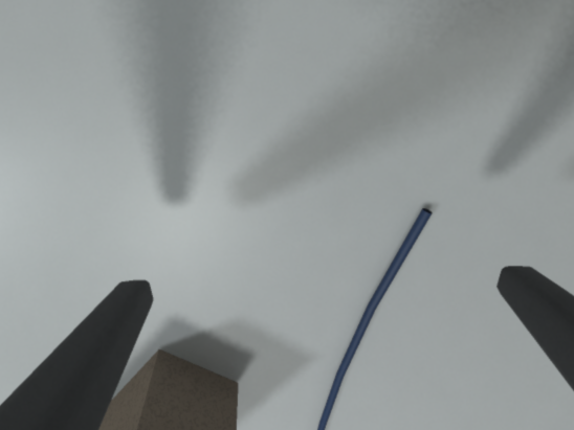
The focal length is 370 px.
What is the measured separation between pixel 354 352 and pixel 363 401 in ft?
0.140

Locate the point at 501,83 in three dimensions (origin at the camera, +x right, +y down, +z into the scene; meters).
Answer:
(0.064, -0.039, 0.108)

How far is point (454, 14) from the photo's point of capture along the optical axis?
9.7 centimetres

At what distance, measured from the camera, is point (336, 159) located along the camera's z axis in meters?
0.116

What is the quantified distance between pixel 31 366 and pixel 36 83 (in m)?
0.117

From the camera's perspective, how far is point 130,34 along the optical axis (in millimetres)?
94

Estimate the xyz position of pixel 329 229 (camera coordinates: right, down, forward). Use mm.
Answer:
(15, 5, 130)

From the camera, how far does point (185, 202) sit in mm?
120

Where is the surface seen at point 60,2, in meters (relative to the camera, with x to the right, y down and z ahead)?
(-0.055, -0.052, 0.090)

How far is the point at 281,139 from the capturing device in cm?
11.2

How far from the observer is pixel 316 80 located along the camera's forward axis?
104 millimetres

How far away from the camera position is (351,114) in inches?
4.31

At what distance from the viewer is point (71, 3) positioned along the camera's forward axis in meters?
0.090

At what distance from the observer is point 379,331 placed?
159 mm
